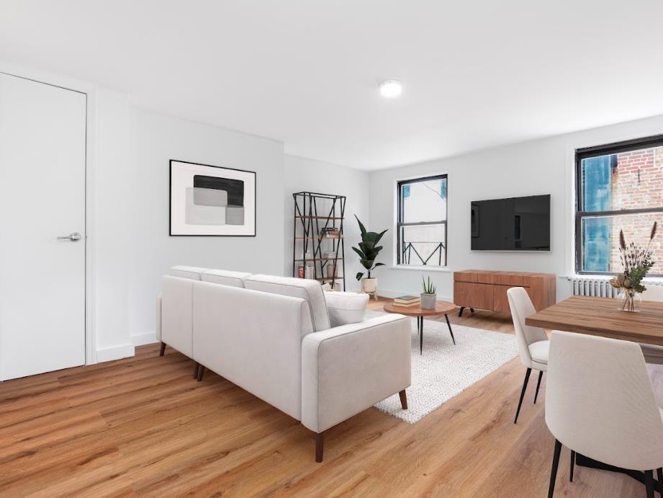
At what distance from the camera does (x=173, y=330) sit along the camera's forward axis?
3.12 meters

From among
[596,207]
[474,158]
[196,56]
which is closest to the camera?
[196,56]

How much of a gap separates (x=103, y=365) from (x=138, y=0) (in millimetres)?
2794

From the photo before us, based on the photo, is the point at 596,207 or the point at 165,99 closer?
the point at 165,99

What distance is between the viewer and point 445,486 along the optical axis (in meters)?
1.56

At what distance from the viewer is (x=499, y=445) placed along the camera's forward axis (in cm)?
187

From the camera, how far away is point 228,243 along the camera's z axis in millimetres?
4437

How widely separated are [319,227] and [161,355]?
10.9 feet

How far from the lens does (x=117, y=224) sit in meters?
3.33

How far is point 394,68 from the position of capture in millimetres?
2833

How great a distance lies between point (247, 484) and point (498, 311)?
4056 millimetres

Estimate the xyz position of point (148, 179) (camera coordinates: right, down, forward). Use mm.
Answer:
(-1915, -732, 3802)

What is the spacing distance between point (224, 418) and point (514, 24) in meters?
3.04

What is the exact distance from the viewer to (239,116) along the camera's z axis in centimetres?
398

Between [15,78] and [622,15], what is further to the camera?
[15,78]

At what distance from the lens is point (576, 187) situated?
453 cm

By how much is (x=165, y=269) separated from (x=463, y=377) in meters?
3.17

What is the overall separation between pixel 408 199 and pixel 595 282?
3246 mm

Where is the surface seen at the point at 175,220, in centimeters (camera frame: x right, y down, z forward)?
(-172, -32, 399)

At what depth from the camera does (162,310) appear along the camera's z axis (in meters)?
3.33

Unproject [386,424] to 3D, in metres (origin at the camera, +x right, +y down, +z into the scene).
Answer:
(0.32, 1.02, 2.07)

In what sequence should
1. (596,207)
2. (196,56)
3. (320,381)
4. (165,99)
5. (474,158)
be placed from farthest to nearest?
(474,158)
(596,207)
(165,99)
(196,56)
(320,381)

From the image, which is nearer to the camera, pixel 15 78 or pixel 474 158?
pixel 15 78
